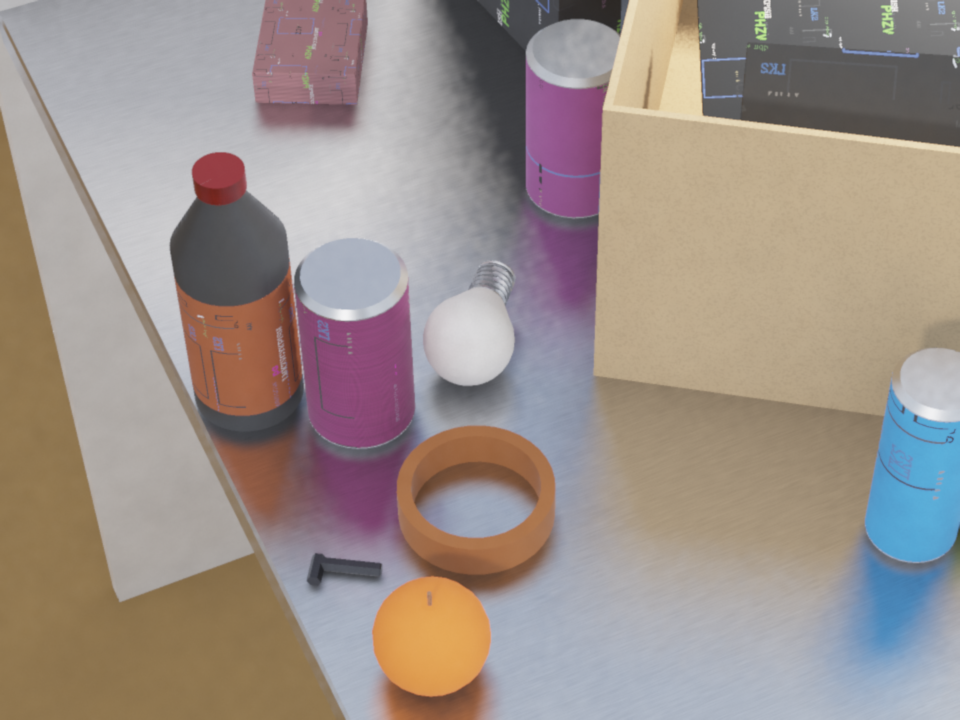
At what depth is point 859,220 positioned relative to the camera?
48.48 inches

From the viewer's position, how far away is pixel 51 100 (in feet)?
5.096

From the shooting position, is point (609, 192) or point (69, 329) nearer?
point (609, 192)

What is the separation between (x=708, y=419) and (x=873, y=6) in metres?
0.280

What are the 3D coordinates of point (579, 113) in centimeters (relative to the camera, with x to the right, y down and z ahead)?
(6.3, -15.6, 139.1)

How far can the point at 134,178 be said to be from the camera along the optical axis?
1.498m

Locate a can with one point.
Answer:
(567, 114)

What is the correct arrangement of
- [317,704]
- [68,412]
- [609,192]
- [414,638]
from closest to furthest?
1. [414,638]
2. [609,192]
3. [317,704]
4. [68,412]

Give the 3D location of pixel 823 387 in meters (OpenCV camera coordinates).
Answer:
(0.209, 0.017, 1.338)

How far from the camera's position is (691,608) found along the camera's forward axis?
1.252 metres

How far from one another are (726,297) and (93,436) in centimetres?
85.0

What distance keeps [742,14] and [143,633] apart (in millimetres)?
1022

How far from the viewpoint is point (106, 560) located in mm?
2197

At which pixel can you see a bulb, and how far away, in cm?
(473, 329), 132.8 cm

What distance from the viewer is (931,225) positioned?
1.223m

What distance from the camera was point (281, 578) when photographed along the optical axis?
4.170ft

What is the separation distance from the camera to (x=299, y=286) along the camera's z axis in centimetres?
126.0

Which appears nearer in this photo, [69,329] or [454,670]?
[454,670]

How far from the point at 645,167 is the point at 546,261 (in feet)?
0.708
